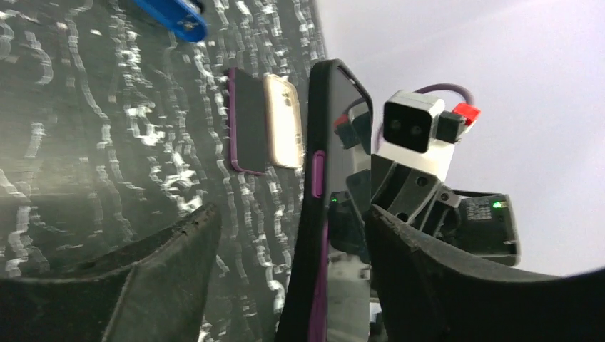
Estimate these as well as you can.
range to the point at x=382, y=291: 12.1 centimeters
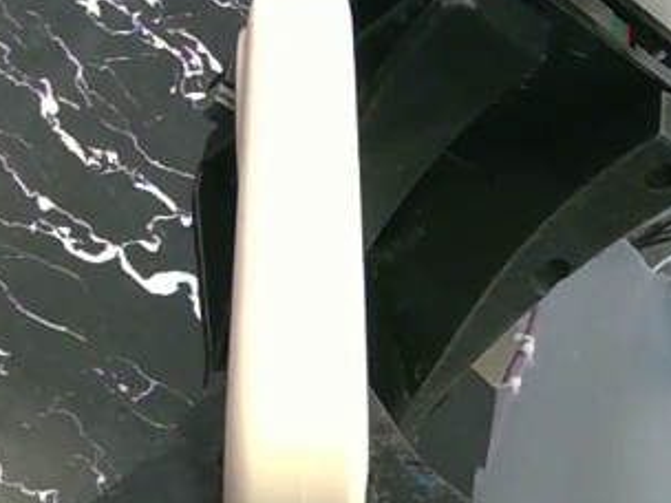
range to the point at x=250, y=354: 8.1 centimeters
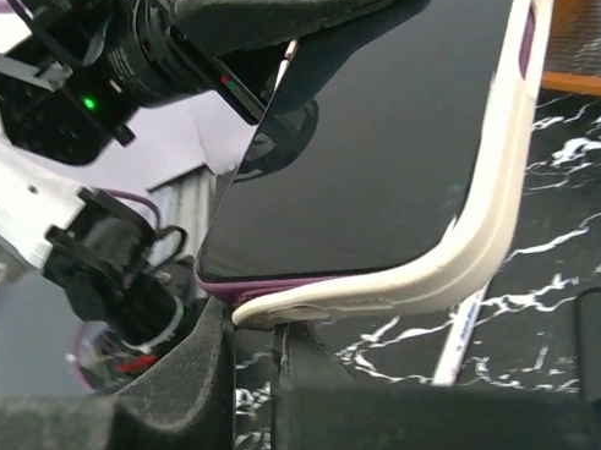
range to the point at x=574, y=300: 35.0 centimeters
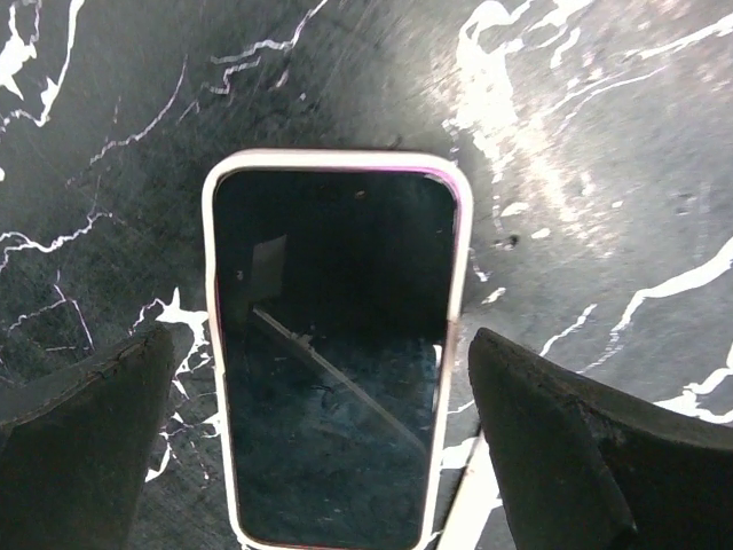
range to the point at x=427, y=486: 17.8 centimeters
